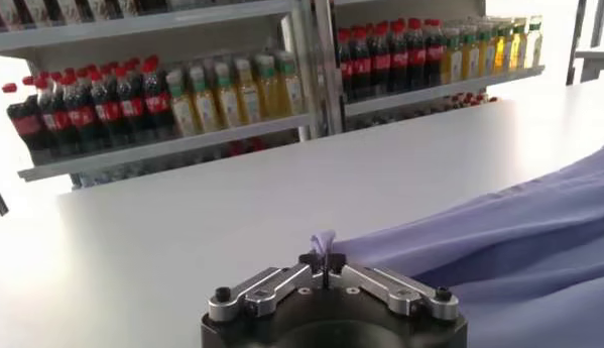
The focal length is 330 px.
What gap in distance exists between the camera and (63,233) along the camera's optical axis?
0.42m

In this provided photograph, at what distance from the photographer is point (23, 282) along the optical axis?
0.33 metres

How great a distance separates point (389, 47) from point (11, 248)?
1.15m

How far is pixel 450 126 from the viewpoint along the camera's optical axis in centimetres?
58.2

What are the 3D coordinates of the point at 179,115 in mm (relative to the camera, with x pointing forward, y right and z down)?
(1042, -384, -184)

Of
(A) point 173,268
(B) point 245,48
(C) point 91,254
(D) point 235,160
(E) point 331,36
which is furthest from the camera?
(B) point 245,48

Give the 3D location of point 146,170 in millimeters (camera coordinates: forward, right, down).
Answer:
(1238, -581, -11)

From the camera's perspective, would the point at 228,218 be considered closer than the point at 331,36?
Yes

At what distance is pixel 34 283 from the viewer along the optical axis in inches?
12.90

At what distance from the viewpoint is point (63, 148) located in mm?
992

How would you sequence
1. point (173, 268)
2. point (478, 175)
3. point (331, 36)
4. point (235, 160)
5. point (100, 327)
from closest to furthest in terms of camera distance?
point (100, 327) < point (173, 268) < point (478, 175) < point (235, 160) < point (331, 36)

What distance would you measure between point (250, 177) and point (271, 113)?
0.67 metres

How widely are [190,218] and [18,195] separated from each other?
1.59m

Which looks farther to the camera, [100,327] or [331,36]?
[331,36]

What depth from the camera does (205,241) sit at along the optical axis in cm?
35.4

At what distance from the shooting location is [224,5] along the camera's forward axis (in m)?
0.97

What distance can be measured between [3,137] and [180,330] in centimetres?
170.0

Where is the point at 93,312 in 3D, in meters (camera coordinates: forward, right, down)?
(0.280, -0.178, 0.118)

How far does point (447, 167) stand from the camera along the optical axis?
17.14 inches

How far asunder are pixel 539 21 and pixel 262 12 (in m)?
1.07

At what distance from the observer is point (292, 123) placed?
1117mm

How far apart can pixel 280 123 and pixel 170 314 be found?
0.89 meters

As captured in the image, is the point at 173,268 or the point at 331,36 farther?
the point at 331,36
